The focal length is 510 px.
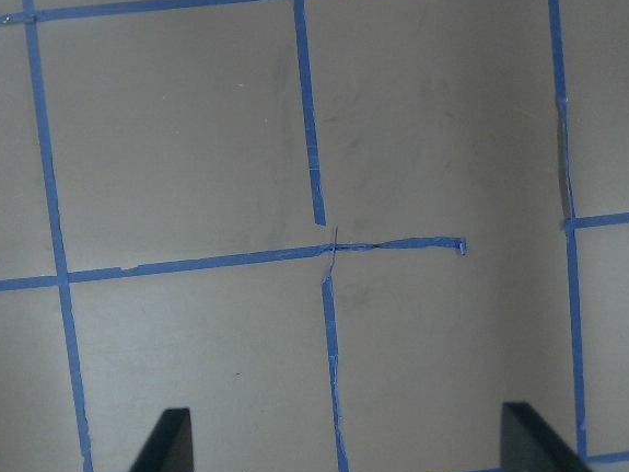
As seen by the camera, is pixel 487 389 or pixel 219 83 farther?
pixel 487 389

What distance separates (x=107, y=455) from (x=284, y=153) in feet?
1.095

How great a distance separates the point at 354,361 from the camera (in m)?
0.488

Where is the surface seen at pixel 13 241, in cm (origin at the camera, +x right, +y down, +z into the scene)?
(-27.8, 0.5, 46.3)

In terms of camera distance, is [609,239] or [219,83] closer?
[219,83]

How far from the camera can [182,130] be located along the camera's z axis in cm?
46.3

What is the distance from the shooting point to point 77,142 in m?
0.459

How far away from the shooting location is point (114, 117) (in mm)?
459

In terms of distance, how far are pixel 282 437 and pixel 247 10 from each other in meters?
0.401

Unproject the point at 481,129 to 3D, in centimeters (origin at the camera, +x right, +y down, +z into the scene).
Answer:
(15.6, -9.9, 47.7)

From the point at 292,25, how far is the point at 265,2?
1.25 inches

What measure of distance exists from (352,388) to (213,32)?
35.6 cm

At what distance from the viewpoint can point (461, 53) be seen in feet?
1.542

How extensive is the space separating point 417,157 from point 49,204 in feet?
1.124

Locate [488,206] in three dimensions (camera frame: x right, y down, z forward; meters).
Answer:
(0.164, -0.028, 0.483)

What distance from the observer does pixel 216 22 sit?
45.7 centimetres

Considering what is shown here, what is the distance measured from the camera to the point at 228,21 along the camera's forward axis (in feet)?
1.500

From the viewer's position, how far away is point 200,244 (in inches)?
18.58

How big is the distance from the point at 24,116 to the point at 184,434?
1.390 ft

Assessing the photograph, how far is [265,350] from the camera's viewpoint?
48.3 cm

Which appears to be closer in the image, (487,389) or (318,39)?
(318,39)
